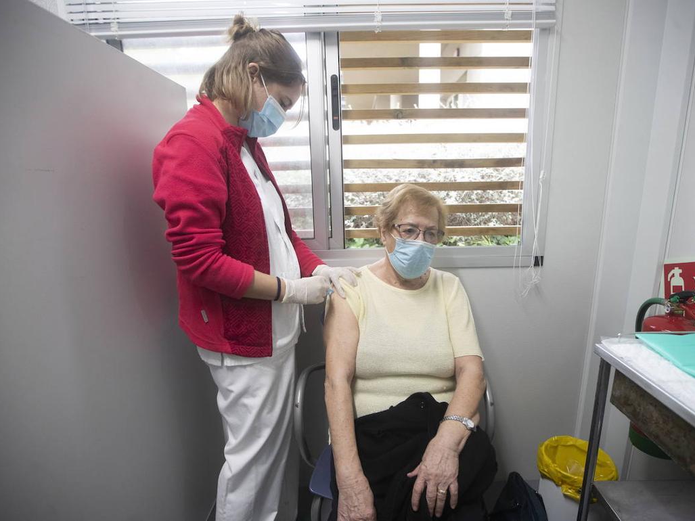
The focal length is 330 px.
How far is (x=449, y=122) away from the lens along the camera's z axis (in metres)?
1.38

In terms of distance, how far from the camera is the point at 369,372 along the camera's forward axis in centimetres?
111

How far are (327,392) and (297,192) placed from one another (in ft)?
2.75

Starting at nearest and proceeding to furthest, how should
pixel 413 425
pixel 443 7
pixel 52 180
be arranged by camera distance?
pixel 52 180, pixel 413 425, pixel 443 7

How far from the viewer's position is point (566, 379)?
1.50 metres

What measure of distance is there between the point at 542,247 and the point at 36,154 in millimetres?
1639

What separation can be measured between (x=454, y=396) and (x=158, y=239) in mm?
1088

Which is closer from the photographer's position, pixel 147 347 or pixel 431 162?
pixel 147 347

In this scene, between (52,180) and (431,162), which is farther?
(431,162)

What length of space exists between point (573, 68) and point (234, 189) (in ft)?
4.44

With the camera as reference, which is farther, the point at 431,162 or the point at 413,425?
the point at 431,162

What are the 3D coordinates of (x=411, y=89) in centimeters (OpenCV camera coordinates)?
(27, -70, 134)

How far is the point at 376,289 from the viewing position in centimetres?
118

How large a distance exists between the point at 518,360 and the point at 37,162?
1764 mm

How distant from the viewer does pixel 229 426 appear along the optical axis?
105 cm

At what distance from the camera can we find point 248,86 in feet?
3.14

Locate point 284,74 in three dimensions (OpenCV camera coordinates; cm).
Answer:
(-18, -54, 98)

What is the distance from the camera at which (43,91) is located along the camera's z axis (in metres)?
0.74

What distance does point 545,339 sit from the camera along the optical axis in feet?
4.80

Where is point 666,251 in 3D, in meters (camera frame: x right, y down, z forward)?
(1.21, -0.03, 1.18)

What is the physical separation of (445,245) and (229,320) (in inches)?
37.4

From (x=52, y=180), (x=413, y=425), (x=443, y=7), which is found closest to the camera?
(x=52, y=180)

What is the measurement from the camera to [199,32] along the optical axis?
127 centimetres
